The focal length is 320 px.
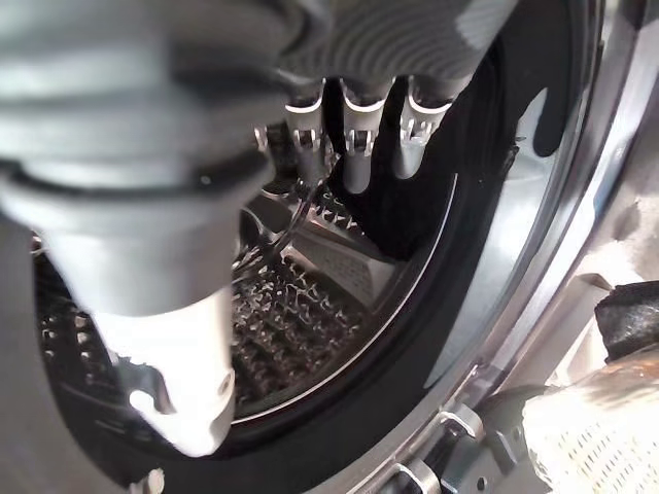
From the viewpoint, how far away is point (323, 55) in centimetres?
6.5

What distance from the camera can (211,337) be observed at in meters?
0.08

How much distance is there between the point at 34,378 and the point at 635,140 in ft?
0.96

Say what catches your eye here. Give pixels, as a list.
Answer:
- steel drum (310, 309)

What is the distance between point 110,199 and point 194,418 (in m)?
0.07

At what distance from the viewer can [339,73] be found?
2.83 inches

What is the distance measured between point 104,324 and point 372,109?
0.384 feet

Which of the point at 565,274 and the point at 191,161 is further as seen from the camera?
the point at 565,274

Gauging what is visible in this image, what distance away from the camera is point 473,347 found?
24.4 cm

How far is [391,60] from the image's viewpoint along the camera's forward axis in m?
0.07

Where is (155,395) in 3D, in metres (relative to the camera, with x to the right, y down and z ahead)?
(-0.041, 0.035, 0.085)

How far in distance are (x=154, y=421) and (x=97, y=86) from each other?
0.276ft

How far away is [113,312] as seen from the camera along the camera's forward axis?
0.07m

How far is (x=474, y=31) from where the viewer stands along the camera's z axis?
0.225 feet

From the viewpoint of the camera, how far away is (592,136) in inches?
7.24

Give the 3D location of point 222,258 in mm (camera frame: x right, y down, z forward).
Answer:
(-20, -1, 70)

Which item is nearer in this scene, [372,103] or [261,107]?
[261,107]

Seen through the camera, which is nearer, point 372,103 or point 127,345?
point 127,345
